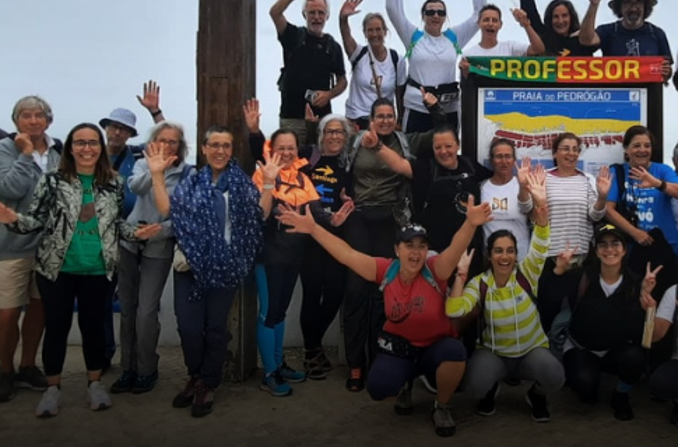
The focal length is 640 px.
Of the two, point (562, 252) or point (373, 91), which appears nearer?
point (562, 252)

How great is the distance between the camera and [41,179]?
4058 mm

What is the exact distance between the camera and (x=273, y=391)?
441 centimetres

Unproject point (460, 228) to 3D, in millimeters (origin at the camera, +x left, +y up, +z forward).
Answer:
(-782, -24, 4058)

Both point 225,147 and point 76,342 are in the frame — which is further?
point 76,342

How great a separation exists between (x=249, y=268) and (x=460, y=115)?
195 cm

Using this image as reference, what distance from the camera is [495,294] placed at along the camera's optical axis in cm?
395

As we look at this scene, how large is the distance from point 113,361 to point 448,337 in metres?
2.69

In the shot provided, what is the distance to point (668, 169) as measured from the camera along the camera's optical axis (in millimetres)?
4222

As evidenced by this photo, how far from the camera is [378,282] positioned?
13.6 ft

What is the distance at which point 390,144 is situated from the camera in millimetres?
4461

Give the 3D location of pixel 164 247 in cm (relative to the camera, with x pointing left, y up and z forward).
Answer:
(114, -14, 436)

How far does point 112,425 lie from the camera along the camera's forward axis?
4.01 meters

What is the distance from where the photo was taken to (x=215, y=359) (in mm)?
4265

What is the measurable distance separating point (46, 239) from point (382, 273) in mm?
2035

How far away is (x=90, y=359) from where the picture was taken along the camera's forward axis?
4.20 m

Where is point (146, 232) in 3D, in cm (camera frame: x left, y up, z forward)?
(120, -4, 416)

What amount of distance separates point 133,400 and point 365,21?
3243 millimetres

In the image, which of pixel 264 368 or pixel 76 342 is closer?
pixel 264 368

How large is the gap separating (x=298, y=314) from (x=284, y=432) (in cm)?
158

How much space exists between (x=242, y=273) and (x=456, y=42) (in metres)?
2.50
